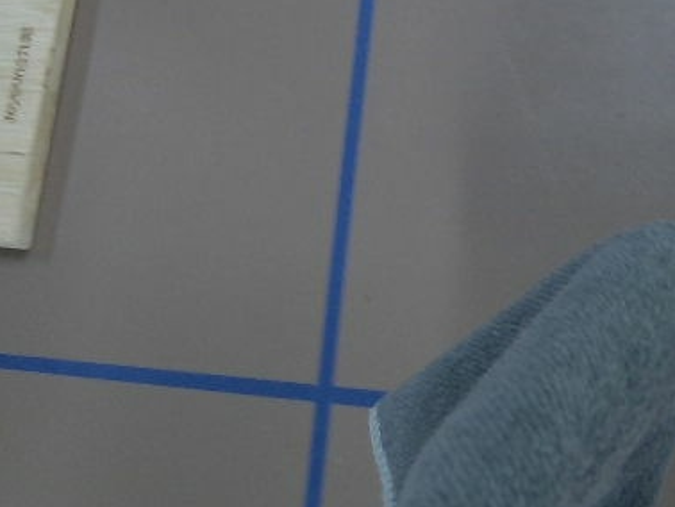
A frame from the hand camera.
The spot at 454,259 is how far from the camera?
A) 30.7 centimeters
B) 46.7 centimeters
B
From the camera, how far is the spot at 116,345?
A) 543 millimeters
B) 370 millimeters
A
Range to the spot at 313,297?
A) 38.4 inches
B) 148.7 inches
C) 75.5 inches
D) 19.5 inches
D
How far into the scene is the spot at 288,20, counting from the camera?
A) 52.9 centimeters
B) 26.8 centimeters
A
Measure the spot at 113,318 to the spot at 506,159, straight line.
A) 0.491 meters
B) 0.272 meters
B
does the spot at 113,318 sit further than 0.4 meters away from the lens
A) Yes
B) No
A
